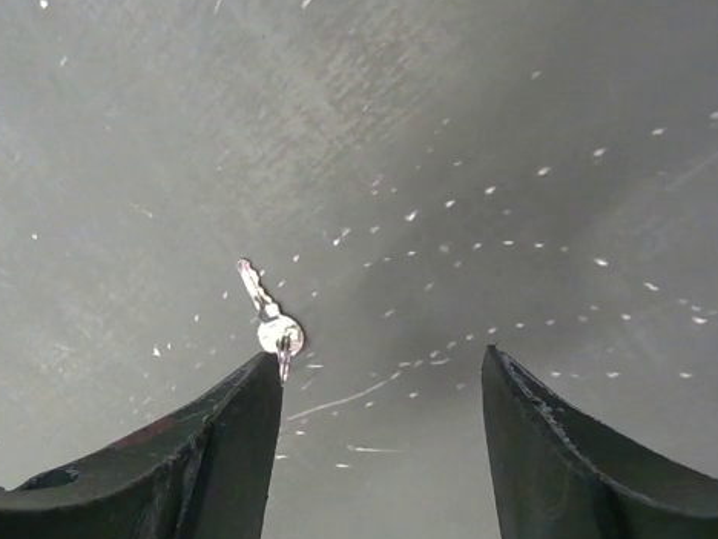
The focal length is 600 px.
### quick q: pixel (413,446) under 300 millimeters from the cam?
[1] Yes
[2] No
[1]

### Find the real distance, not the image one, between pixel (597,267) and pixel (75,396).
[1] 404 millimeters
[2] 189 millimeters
[2]

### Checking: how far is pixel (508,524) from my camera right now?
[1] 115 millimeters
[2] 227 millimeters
[1]

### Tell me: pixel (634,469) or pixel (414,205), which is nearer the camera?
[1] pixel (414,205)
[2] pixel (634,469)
[2]

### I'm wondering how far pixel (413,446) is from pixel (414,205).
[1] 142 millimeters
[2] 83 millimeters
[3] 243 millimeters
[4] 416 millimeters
[2]

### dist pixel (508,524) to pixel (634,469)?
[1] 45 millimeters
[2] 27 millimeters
[1]

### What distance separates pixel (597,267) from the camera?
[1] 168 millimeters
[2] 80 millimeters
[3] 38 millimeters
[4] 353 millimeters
[1]

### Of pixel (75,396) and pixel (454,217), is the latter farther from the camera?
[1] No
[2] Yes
[1]

